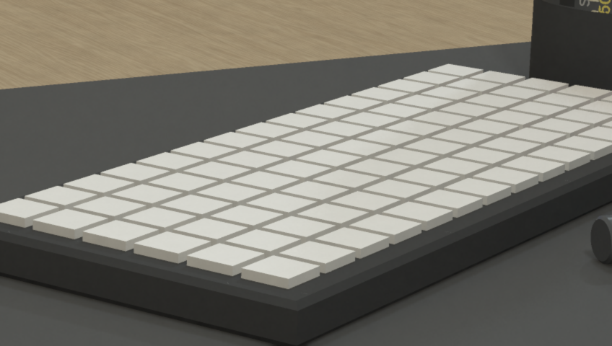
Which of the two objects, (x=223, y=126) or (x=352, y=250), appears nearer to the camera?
(x=352, y=250)

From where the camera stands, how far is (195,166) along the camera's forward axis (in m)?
0.771

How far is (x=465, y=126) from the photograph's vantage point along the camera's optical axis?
0.834m

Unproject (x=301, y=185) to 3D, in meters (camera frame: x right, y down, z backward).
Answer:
(-0.002, 0.004, -0.747)

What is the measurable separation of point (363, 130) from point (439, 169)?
0.185 feet

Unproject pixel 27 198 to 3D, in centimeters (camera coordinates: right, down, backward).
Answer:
(-8.6, 0.8, -72.3)

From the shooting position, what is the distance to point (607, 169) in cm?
79.6

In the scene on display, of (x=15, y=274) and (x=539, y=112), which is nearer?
(x=15, y=274)

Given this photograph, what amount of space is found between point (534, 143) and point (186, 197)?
148mm

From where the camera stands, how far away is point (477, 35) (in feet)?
16.978

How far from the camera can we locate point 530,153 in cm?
79.9

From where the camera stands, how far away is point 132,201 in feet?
2.379

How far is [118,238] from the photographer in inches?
26.85

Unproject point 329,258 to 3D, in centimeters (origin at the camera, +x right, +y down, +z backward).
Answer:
(0.7, 2.5, -67.1)

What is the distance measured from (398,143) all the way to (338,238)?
12.2 centimetres

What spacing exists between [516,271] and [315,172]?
0.080 meters

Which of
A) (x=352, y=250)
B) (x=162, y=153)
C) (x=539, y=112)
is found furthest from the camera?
(x=539, y=112)

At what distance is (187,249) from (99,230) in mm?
31

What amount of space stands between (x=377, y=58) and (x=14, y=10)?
4.311m

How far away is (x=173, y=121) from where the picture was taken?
898 mm

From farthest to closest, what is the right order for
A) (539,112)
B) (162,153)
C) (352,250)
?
(539,112) > (162,153) > (352,250)

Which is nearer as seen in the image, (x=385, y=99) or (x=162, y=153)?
(x=162, y=153)

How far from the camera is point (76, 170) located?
2.697 ft
